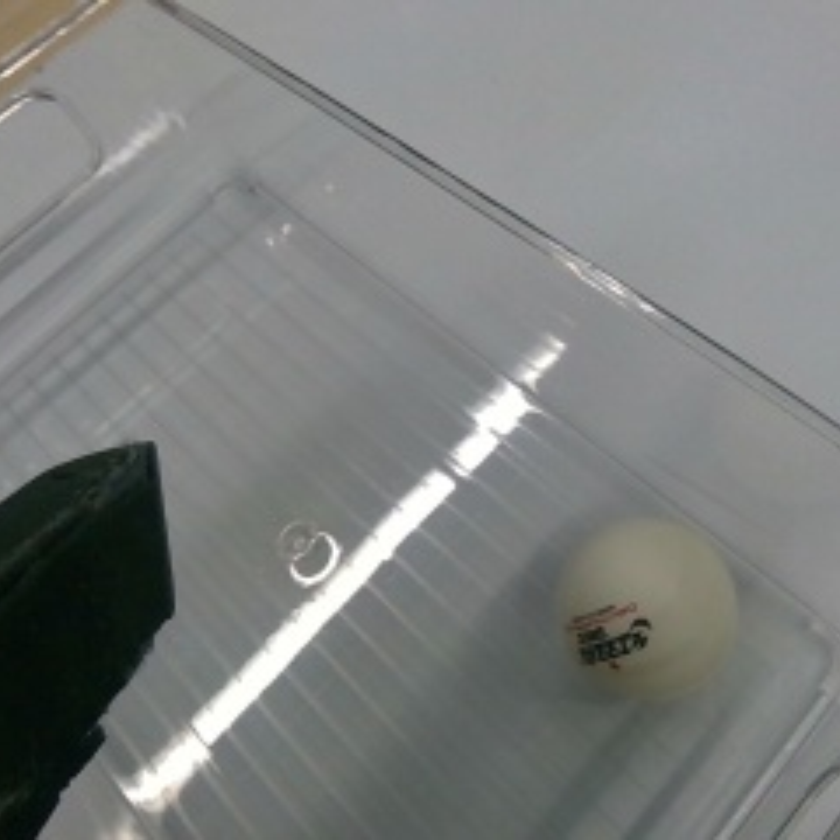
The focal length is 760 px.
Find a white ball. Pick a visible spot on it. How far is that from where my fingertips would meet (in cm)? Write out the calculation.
Where the fingertips would meet: at (537, 470), depth ≈ 11.4 cm
White ball: at (645, 596), depth ≈ 15.5 cm
Ahead = object depth − fingertip depth = 15.5 − 11.4 = 4.1 cm
Right of the fingertips ≈ 2.6 cm
Down from the fingertips ≈ 2.9 cm
Distance = √(ahead² + right² + down²) = √(4.1² + 2.6² + 2.9²) = 5.7 cm
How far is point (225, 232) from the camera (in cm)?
27.1
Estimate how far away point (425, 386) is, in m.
0.232
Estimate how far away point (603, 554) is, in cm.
16.3
